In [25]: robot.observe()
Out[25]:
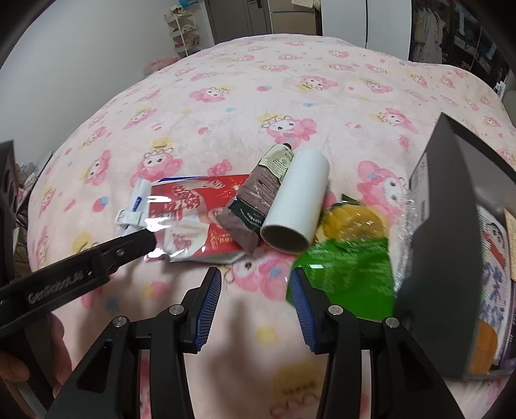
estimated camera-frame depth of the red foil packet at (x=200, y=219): 18.0 cm
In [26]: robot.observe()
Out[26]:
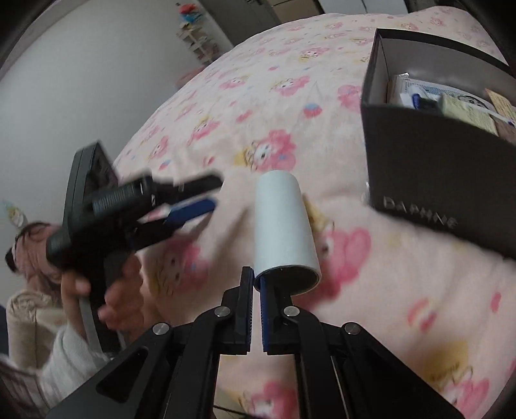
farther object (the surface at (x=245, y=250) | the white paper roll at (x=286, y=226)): The surface at (x=245, y=250)
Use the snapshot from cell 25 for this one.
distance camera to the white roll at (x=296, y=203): 15.9 cm
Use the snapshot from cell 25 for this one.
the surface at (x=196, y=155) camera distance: 24.9 cm
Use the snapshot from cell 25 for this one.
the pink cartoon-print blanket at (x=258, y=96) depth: 33.0 cm
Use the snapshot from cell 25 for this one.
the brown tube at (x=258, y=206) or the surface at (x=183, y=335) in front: The surface at (x=183, y=335)
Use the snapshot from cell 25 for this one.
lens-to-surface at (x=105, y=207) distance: 22.6 cm
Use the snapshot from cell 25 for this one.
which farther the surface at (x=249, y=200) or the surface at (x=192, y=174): The surface at (x=192, y=174)
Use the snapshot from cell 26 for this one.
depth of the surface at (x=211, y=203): 21.8 cm
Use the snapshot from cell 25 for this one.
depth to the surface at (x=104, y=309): 14.8 cm
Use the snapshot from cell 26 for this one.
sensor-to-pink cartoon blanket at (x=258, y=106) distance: 32.0 cm
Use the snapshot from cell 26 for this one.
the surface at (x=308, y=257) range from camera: 11.2 cm
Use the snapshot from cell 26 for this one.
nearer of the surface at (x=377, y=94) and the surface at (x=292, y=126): The surface at (x=377, y=94)
